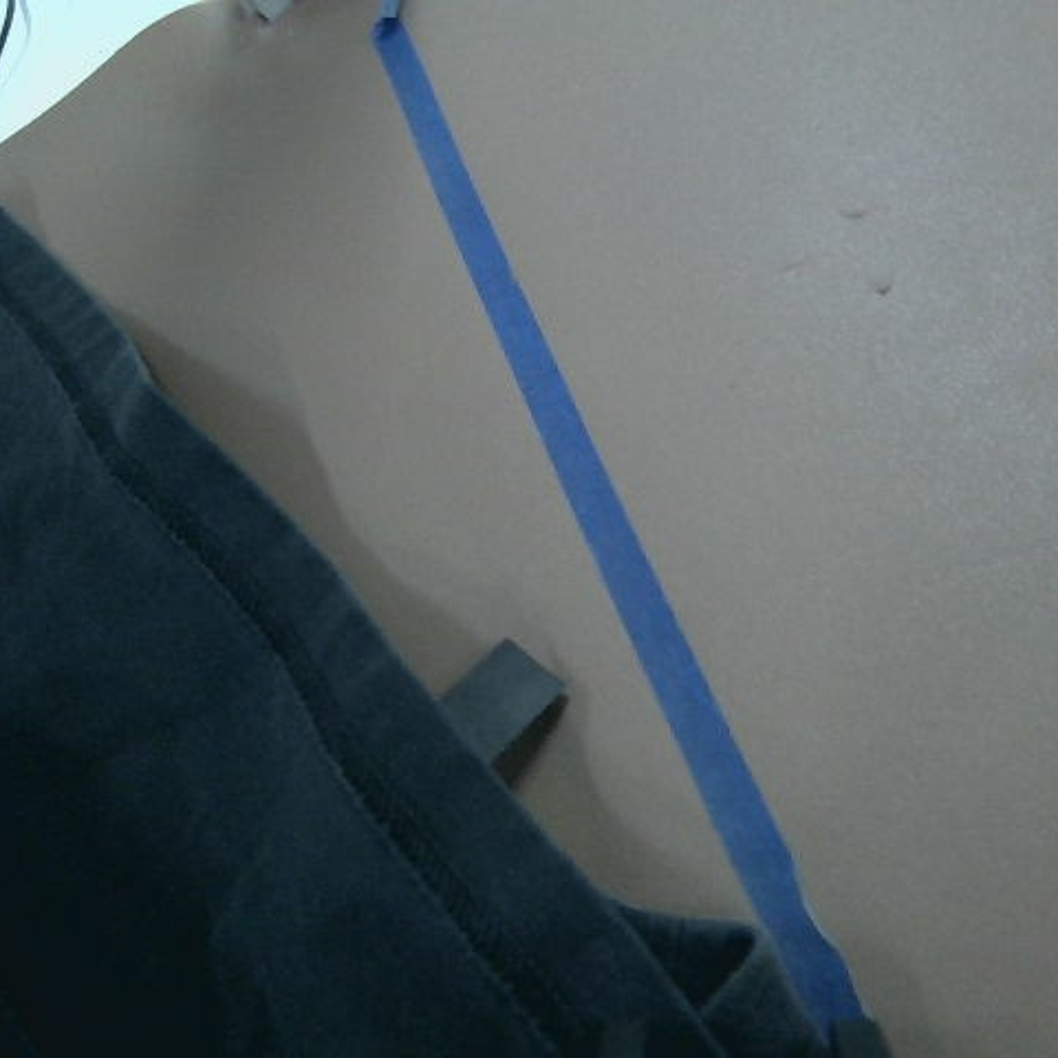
I'm about to grab the small dark tag at (503,697). How wide is it? I need it in cm. Round it. Tell me briefly.
Roughly 2 centimetres.
distance camera the small dark tag at (503,697)
I need it in cm. Round it. Tell me briefly.
20 centimetres.
